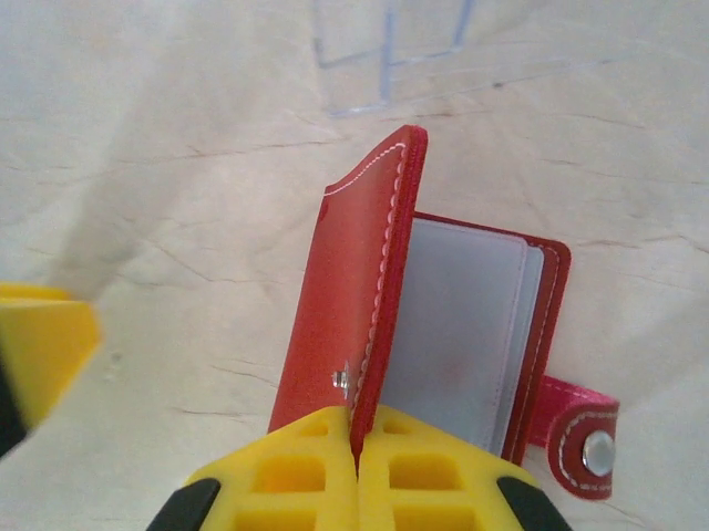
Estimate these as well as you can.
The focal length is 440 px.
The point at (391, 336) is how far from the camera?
8.2 centimetres
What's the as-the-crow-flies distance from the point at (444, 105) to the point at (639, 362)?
10.4 centimetres
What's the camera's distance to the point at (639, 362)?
13.1 centimetres
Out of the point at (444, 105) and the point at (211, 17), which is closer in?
The point at (444, 105)
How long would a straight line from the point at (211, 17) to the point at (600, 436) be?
21.0 centimetres
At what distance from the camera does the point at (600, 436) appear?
12.6 centimetres
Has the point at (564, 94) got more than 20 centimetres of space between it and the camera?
No
